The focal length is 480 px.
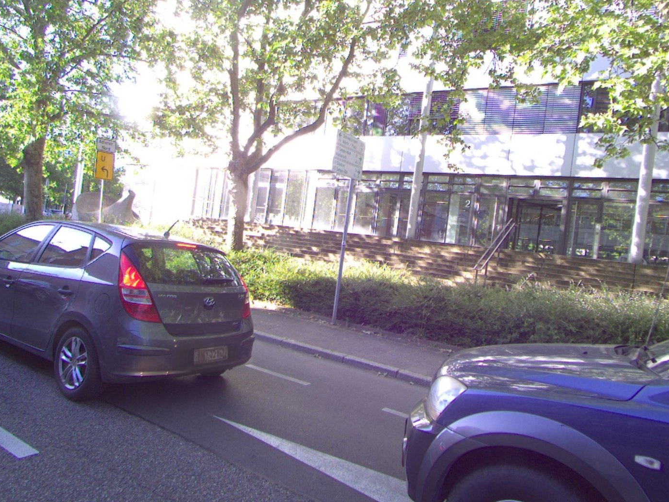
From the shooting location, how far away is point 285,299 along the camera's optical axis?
408 inches

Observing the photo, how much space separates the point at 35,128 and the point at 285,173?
57.3ft

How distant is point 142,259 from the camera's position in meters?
4.10

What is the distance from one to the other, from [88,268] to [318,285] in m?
6.32

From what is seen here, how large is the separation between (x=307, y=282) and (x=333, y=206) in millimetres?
15094

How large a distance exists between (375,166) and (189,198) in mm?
13539

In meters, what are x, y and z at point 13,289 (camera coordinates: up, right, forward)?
(-0.36, -3.10, 4.60)

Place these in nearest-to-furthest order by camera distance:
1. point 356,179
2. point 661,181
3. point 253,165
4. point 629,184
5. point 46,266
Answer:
1. point 46,266
2. point 356,179
3. point 253,165
4. point 661,181
5. point 629,184

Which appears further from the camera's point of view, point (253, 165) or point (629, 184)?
point (629, 184)

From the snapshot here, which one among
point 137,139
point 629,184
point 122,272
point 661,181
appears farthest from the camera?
point 629,184

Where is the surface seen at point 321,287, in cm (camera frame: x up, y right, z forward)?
(-74, -28, 1007)

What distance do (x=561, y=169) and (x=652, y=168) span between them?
4877 millimetres

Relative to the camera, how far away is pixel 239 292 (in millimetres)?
4766

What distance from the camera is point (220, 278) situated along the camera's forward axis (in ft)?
15.9

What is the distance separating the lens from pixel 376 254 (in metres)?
17.4

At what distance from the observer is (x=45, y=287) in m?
4.35

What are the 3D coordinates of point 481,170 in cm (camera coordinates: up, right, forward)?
(342, 648, 2096)

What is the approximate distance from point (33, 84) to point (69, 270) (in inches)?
437

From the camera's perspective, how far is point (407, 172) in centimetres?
2276

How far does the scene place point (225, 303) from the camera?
180 inches

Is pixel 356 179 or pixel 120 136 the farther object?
pixel 120 136

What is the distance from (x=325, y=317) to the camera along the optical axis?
31.6 ft
